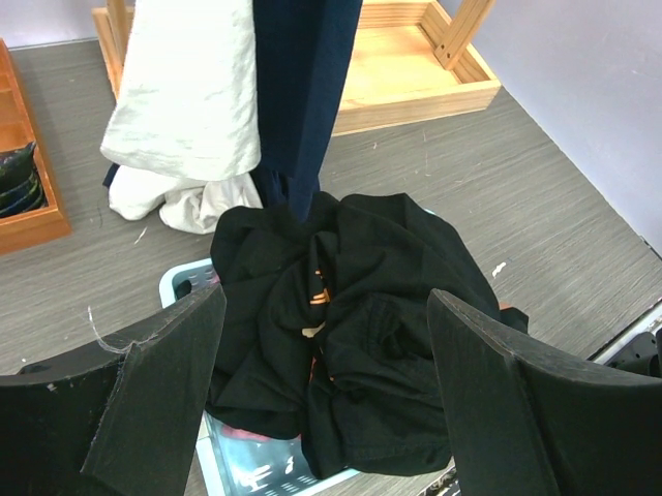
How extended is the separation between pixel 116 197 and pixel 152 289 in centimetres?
11.0

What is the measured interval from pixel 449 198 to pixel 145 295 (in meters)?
0.417

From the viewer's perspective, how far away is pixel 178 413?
106 millimetres

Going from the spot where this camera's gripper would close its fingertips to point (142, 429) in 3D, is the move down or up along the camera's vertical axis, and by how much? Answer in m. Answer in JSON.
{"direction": "down", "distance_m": 0.021}

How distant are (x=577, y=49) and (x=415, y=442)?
2.327 ft

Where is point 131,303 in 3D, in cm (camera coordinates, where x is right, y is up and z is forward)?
(-20.4, -5.5, 41.4)

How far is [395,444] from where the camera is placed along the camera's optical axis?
0.924ft

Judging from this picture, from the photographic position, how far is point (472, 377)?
10.4cm

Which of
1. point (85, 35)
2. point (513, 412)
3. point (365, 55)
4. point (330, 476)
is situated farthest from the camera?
point (365, 55)

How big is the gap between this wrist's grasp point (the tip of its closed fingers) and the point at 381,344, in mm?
137

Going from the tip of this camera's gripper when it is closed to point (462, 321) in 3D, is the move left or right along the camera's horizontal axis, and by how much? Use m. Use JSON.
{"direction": "right", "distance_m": 0.038}

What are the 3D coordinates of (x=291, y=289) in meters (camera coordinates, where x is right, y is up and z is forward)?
(-0.031, -0.032, 0.321)

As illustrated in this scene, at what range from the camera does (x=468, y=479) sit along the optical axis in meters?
0.107

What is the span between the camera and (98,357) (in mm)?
80

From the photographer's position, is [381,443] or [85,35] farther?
[85,35]

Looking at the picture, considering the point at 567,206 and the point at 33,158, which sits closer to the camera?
the point at 33,158

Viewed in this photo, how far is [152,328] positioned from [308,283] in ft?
0.696

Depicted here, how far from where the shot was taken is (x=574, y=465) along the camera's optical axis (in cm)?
6.5

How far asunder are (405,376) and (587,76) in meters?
0.681

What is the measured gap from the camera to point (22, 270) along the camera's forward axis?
1.325 feet

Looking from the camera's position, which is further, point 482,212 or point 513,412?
point 482,212

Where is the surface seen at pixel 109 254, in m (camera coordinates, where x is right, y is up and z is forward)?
(-0.238, -0.005, 0.432)

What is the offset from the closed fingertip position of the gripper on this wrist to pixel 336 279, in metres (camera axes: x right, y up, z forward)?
(0.007, -0.005, 0.154)

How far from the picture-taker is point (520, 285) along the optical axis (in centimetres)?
53.9

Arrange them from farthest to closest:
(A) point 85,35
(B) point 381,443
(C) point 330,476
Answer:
(A) point 85,35, (C) point 330,476, (B) point 381,443

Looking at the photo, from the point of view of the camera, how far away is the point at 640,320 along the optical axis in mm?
559

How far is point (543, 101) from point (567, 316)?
0.434m
